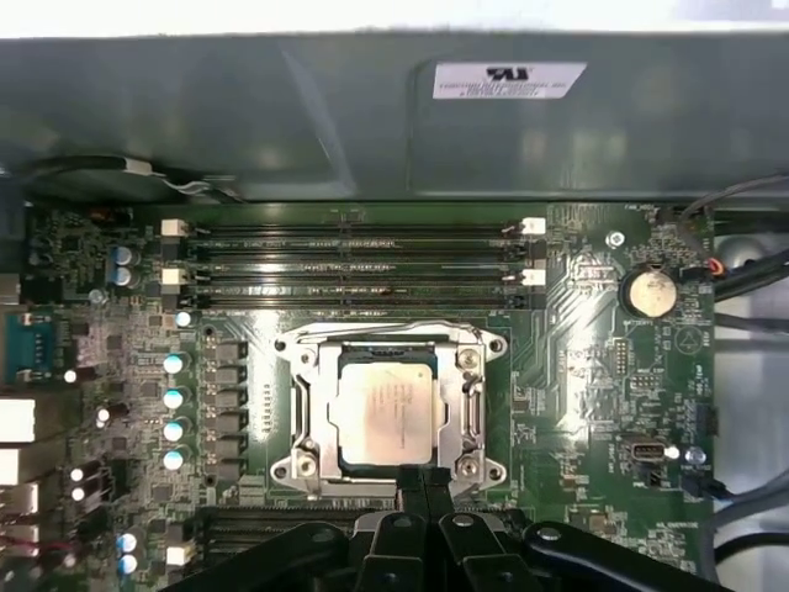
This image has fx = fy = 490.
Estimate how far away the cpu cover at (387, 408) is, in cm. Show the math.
True span ~ 8.2 cm
Endpoints: (294, 410), (485, 407)
Span in pixels = sqrt((485 - 294)**2 + (410 - 407)**2) = 191 px
Distance = focal length * true span / span in pixels = 490 * 8.2 / 191 = 21.0 cm
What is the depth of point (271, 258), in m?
0.21
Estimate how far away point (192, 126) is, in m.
0.14
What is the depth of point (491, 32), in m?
0.07
